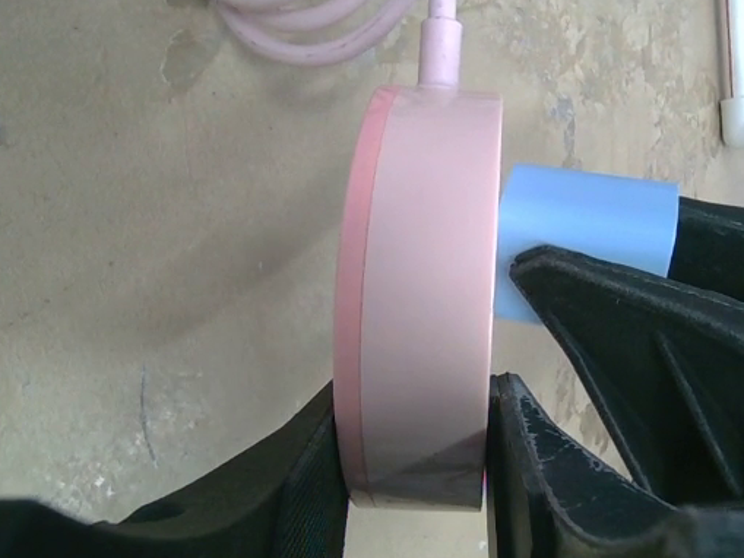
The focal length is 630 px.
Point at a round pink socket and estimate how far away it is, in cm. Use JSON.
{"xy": [417, 247], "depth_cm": 10.9}
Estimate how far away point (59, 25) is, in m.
0.182
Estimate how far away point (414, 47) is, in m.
0.290
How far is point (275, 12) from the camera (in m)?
0.217
